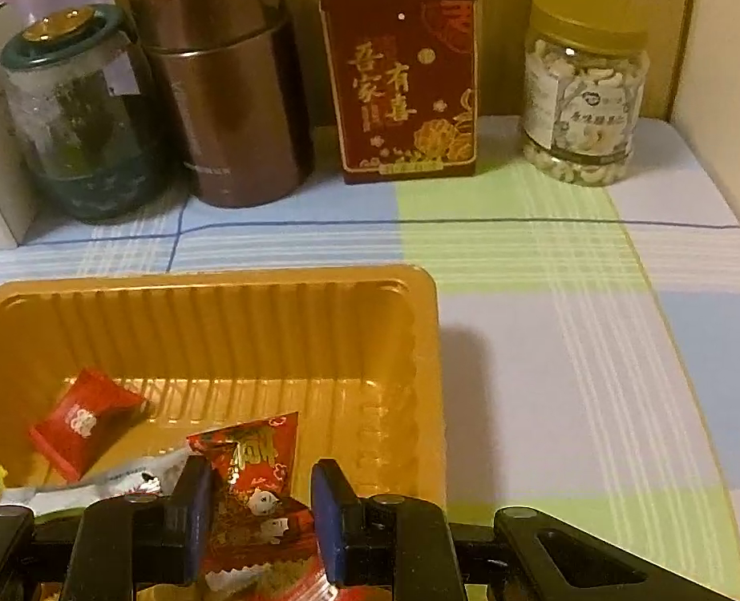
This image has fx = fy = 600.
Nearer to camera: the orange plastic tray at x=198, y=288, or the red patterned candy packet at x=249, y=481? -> The red patterned candy packet.
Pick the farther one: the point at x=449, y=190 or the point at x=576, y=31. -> The point at x=449, y=190.
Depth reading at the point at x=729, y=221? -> Approx. 431 millimetres.
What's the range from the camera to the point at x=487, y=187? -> Approx. 463 millimetres.
